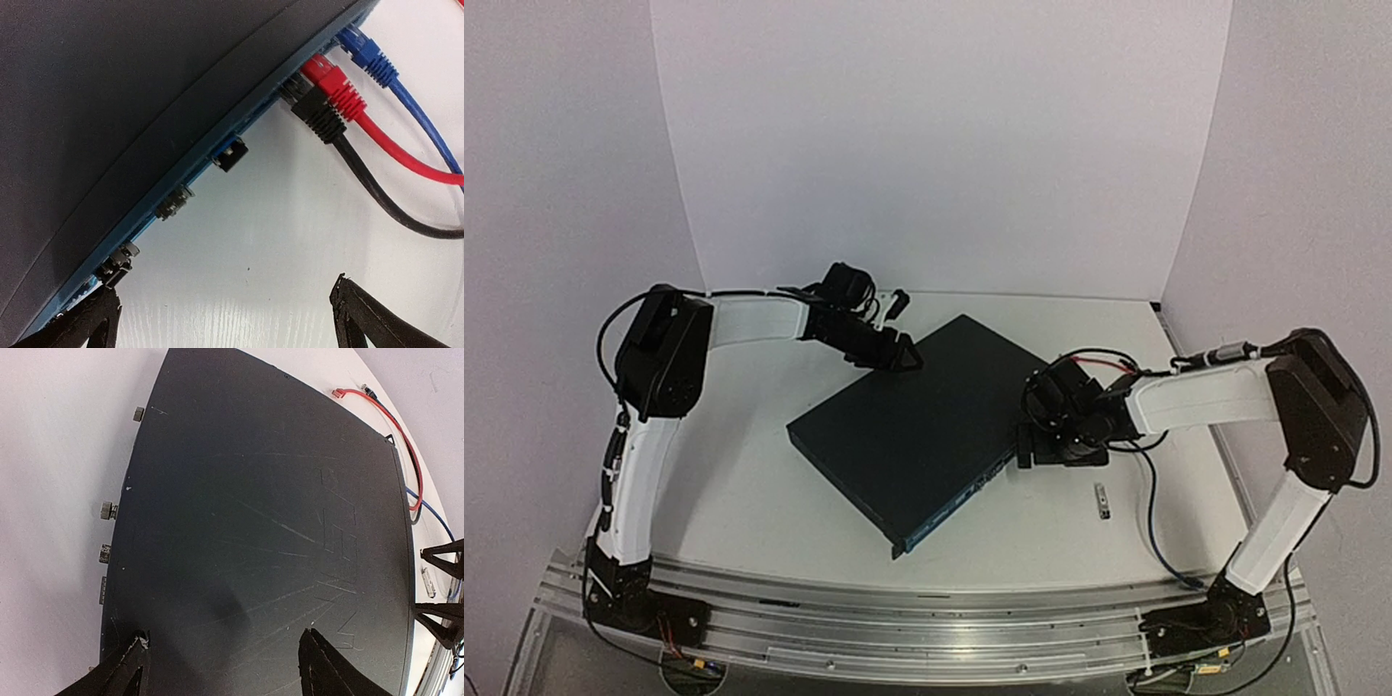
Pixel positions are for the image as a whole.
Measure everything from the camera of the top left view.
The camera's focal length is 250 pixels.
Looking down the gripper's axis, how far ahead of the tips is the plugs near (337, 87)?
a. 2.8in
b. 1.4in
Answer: b. 1.4in
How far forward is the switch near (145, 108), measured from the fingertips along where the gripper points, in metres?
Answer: 0.022m
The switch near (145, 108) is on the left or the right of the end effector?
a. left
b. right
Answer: a. left
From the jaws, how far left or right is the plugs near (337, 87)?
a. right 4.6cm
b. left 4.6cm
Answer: a. right 4.6cm
